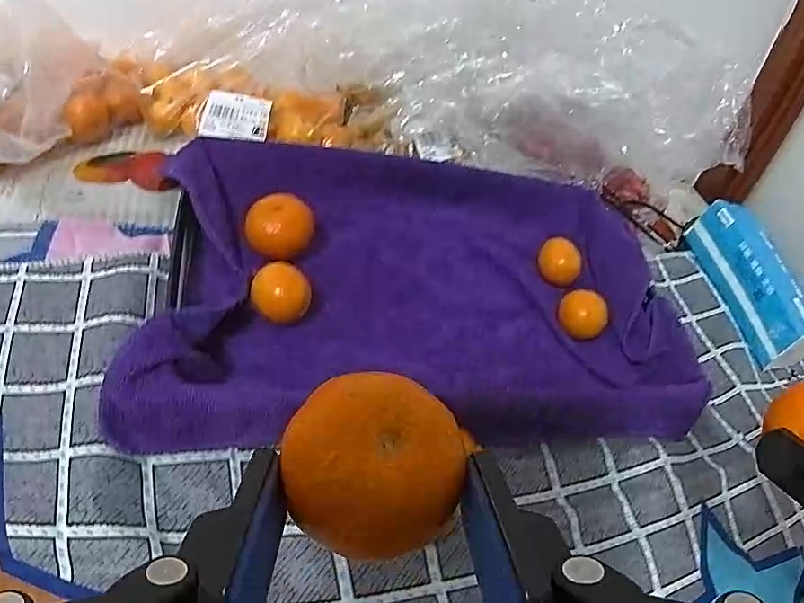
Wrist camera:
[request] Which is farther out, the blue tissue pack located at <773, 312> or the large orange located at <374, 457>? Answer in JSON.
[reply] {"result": "blue tissue pack"}
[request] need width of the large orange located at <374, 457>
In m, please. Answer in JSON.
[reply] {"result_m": 0.038}
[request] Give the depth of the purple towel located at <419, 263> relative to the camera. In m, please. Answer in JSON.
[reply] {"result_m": 0.366}
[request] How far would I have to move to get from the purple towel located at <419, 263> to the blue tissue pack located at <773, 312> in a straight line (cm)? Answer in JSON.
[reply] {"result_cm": 31.2}
